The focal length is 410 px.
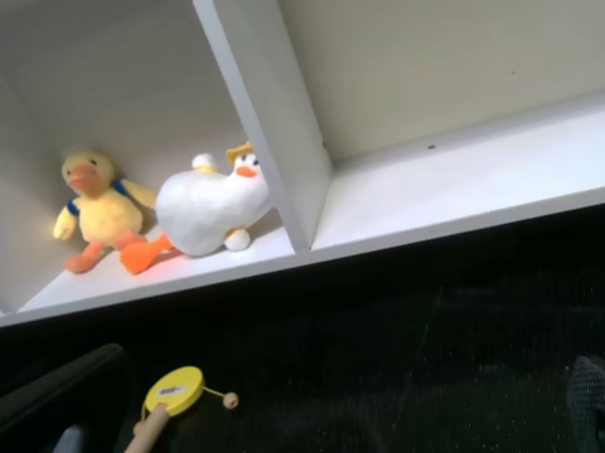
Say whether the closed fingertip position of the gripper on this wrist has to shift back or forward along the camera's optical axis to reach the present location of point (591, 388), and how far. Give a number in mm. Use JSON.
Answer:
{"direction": "back", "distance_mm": 20}

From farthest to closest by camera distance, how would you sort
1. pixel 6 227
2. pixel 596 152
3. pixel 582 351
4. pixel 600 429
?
pixel 6 227 → pixel 596 152 → pixel 582 351 → pixel 600 429

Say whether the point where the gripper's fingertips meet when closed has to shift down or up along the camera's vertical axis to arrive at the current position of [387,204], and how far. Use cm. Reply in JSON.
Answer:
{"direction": "up", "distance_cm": 5.0}

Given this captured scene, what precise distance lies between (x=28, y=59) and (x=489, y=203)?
0.49 meters

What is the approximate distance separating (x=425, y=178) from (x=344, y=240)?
0.11 meters

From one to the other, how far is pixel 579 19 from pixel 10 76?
0.59 meters

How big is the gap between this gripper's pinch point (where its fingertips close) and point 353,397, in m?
0.22

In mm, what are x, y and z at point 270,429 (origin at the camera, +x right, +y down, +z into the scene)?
(-23, 148, 298)

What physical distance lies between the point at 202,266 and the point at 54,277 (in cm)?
21.0

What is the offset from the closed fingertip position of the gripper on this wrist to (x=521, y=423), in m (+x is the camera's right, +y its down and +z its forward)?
(0.125, 0.087, 0.138)

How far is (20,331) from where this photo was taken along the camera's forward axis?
0.59 meters

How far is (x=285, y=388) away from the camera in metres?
0.33

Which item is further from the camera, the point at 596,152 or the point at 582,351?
the point at 596,152

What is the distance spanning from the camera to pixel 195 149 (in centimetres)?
47.4

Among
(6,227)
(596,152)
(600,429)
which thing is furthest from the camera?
(6,227)

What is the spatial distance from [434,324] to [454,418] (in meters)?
0.09

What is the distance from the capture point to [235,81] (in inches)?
10.55

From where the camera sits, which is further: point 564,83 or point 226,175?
point 564,83

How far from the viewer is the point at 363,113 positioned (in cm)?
46.1

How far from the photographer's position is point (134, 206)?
1.584 ft

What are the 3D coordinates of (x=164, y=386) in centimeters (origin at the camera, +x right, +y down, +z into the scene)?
(-12.0, 14.1, 36.6)

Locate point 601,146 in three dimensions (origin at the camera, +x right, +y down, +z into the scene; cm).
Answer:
(23.6, -6.3, 31.0)

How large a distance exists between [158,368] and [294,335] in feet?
0.46

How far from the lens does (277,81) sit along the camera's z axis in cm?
34.6

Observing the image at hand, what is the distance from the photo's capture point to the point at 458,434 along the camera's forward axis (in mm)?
245

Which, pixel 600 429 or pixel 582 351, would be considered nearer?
pixel 600 429

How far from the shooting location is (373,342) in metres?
0.34
